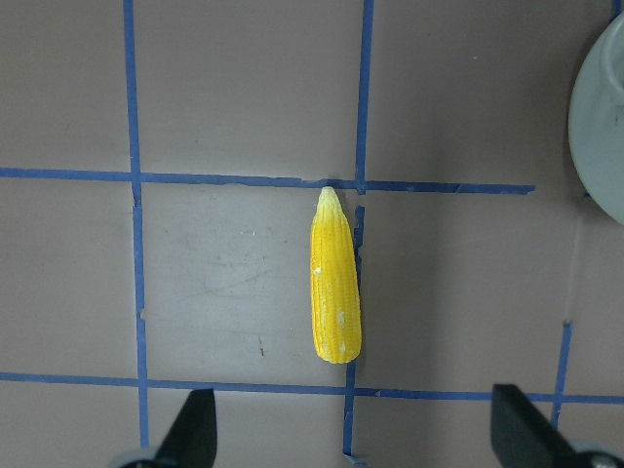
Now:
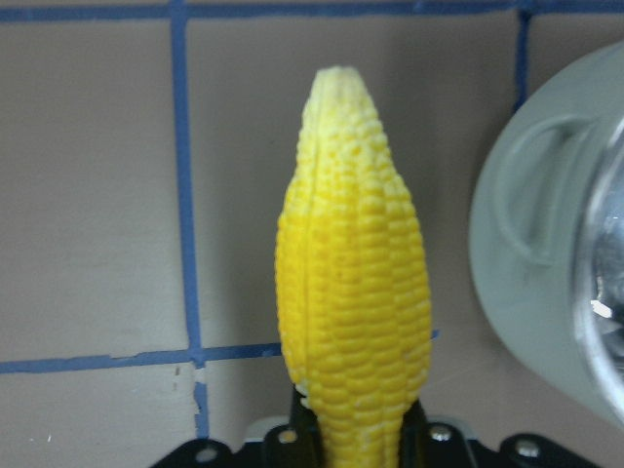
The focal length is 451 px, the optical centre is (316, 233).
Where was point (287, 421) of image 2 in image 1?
on the gripper
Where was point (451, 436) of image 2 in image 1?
on the gripper
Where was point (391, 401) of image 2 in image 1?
moved
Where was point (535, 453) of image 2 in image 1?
on the gripper
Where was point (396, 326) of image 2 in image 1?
moved
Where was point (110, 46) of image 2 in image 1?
out of view
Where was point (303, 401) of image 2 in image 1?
on the gripper
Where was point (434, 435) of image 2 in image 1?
on the gripper
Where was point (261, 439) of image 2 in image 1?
on the gripper
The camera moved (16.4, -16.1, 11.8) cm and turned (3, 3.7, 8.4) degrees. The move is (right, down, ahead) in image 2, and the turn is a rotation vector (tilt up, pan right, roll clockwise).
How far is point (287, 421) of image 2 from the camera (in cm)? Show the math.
Same point in image 1: it moves with the camera, so can't triangulate
Estimated depth ≈ 12.2 cm
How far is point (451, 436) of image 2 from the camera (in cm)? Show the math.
Same point in image 1: it moves with the camera, so can't triangulate
Estimated depth ≈ 11.2 cm
